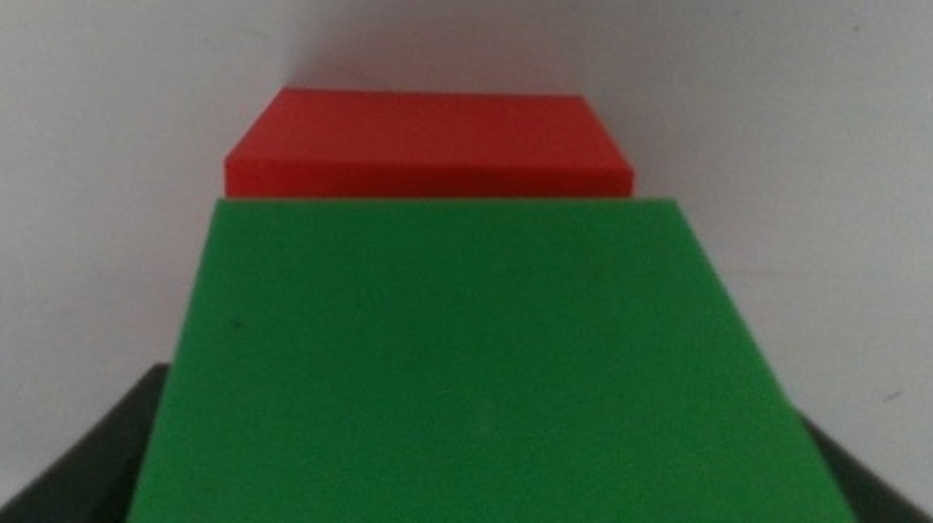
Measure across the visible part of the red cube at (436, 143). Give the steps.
Actual size ≈ 5.1 cm
Endpoints: (238, 143), (615, 143)
Size in pixels = 615 − 238 = 377 px
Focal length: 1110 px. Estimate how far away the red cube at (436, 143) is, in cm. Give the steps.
Distance = focal length × actual size / size in pixels = 1110 × 5.1 / 377 = 15.0 cm
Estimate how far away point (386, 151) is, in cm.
13.8
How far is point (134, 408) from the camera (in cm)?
10.6
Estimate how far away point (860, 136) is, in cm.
17.5
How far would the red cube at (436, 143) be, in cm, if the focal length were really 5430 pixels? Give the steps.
Distance = focal length × actual size / size in pixels = 5430 × 5.1 / 377 = 73.5 cm
